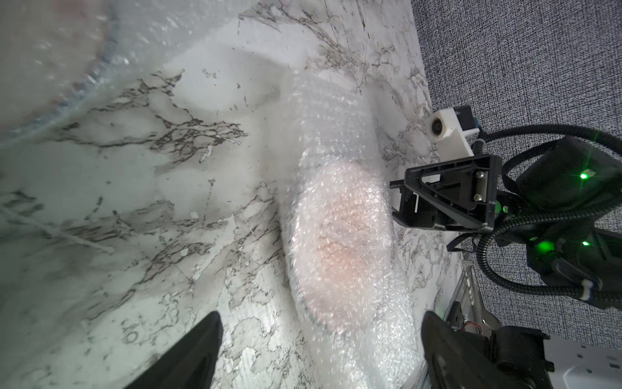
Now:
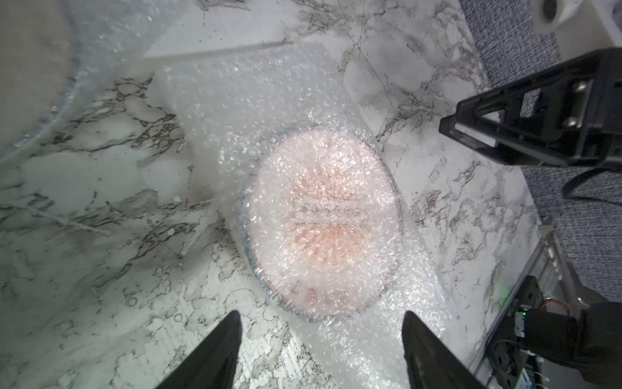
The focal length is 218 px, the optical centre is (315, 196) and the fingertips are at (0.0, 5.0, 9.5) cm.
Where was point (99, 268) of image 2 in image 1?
[95, 295]
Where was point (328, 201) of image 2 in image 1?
[348, 229]
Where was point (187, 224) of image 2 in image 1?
[202, 244]
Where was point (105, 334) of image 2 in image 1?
[92, 382]
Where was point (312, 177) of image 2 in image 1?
[338, 206]
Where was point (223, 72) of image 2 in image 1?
[252, 85]
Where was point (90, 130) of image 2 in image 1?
[102, 121]
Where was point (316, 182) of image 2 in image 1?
[341, 210]
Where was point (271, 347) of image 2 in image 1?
[272, 380]
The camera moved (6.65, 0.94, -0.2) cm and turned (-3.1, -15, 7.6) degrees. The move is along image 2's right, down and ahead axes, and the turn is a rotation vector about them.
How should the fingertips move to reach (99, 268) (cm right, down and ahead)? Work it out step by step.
Same point in image 1: (95, 295)
Lens distortion: small
Without the rotation = (95, 295) rotated by (3.1, 15, -7.6) degrees = (201, 284)
Disparity in x = 201 − 99 = 102 px
Pixels from centre = 201 − 315 = -114 px
Depth = (focal length × move right − pixels from centre × move ahead) / disparity = (218 × 6.65 − (-114) × (-0.2)) / 102 = (1449.7 − 22.8) / 102 = 1426.9 / 102 = 14.0 cm
Right of the camera ≈ -13.9 cm
Down from the camera ≈ 4.3 cm
Offset = (right, down, depth) − fingertips = (-13.9, 4.3, 14.0) − (0.0, 5.0, 9.5) = (-13.9, -0.7, 4.5) cm
Between the fingers? no
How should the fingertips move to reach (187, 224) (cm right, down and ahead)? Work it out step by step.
Same point in image 1: (202, 244)
Lens distortion: small
Without the rotation = (202, 244) rotated by (3.1, 15, -7.6) degrees = (273, 238)
Disparity in x = 273 − 187 = 86 px
Pixels from centre = 273 − 315 = -42 px
Depth = (focal length × move right − pixels from centre × move ahead) / disparity = (218 × 6.65 − (-42) × (-0.2)) / 86 = (1449.7 − 8.4) / 86 = 1441.3 / 86 = 16.8 cm
Right of the camera ≈ -10.0 cm
Down from the camera ≈ 2.0 cm
Offset = (right, down, depth) − fingertips = (-10.0, 2.0, 16.8) − (0.0, 5.0, 9.5) = (-10.0, -3.0, 7.3) cm
Between the fingers? no
